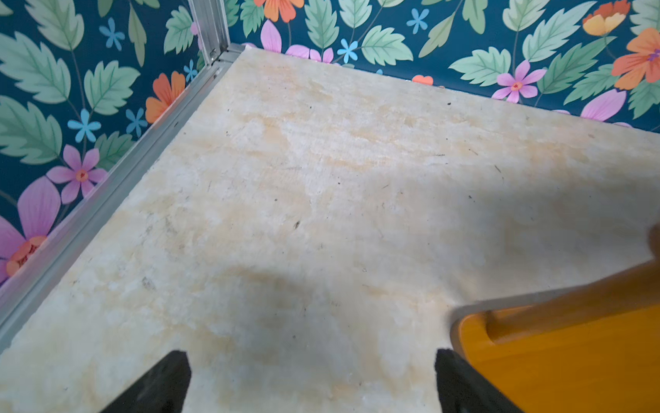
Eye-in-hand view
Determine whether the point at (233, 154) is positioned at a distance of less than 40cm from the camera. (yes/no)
Yes.
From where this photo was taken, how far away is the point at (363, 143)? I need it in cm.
Approximately 31.4cm.
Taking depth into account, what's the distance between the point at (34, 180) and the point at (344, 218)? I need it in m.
Approximately 0.301m.
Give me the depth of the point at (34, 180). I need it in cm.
Approximately 23.5cm.
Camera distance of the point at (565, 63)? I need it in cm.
Approximately 37.6cm.
